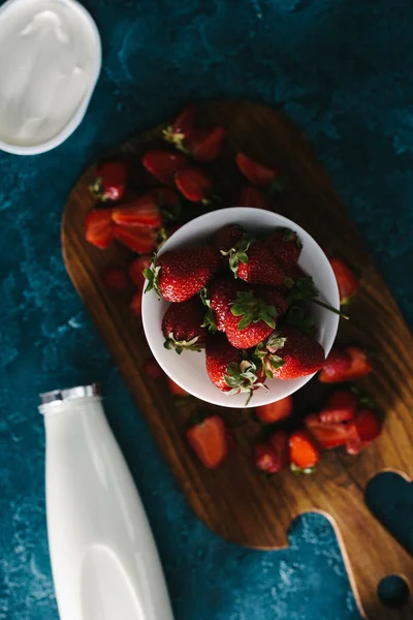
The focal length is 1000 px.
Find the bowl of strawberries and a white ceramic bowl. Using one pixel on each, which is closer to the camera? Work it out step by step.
Bowl of strawberries: pixel (240, 306), depth ≈ 60.8 cm
White ceramic bowl: pixel (196, 362), depth ≈ 67.5 cm
Depths: 60.8 < 67.5
Answer: bowl of strawberries
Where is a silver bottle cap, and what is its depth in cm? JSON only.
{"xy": [70, 394], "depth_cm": 71.9}
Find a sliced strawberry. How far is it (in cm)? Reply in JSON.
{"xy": [210, 441], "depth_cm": 73.6}
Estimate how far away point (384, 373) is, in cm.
74.1
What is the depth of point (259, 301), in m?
0.62
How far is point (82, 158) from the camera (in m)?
0.75
